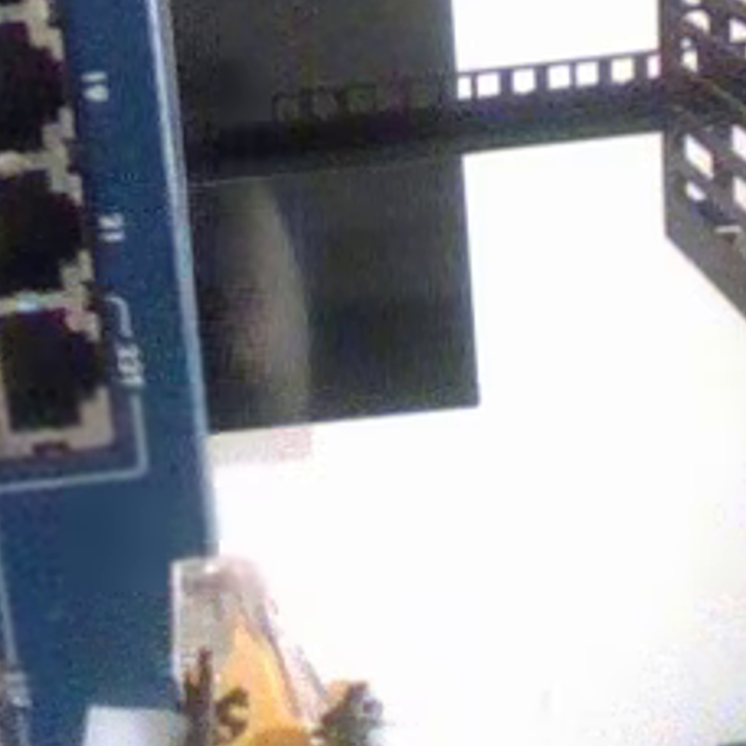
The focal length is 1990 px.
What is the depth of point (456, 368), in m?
2.72
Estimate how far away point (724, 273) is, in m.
0.59
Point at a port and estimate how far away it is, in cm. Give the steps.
Position in the image: (14, 86)
Opposite edges: (4, 28), (21, 148)
Apparent size = sqrt((21 - 4)^2 + (148 - 28)^2) = 121 px
True size ≈ 1.2 cm
Distance = focal length * true size / apparent size = 1990 * 1.2 / 121 = 19.7 cm
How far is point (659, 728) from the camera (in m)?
4.12
